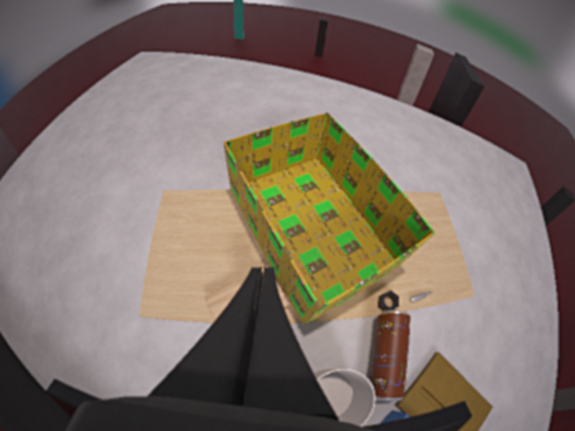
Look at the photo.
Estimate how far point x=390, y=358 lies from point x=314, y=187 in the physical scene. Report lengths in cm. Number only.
34
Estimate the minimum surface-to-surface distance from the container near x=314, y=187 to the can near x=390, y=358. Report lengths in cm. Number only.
5
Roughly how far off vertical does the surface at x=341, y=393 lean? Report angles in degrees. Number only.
90
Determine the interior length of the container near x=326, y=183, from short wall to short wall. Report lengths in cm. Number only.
28
